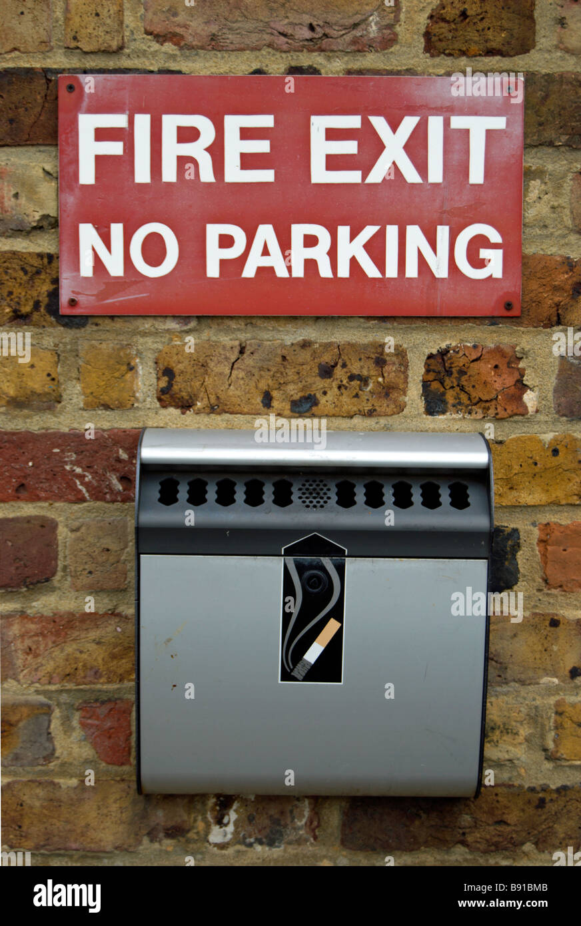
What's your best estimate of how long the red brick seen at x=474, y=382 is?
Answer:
9.5 cm
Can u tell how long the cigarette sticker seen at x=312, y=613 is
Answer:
12.3 cm
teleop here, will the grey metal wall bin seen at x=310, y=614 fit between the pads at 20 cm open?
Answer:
no
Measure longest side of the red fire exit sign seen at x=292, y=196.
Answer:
41.5 cm
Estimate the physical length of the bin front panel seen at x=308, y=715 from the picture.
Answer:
28.7 cm
